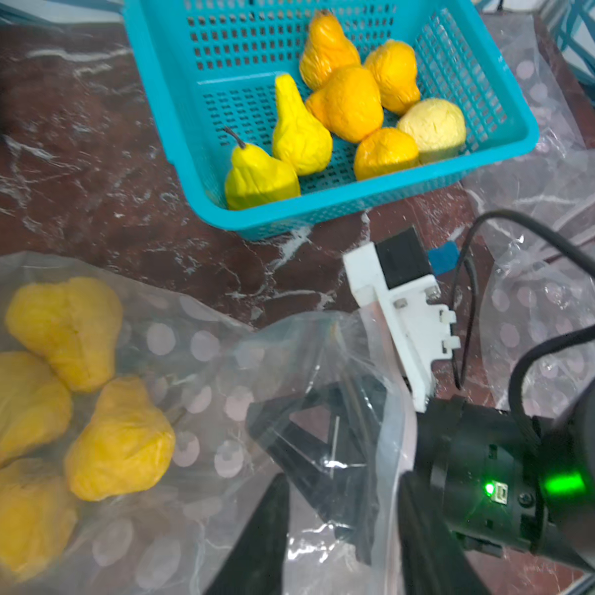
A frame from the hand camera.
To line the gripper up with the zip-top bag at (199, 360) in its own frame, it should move 13.4 centimeters left and 10.2 centimeters down.
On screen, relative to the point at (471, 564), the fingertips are higher.
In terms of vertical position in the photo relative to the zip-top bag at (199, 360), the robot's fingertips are further down.
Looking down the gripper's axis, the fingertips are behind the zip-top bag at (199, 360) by 18.8 centimeters.
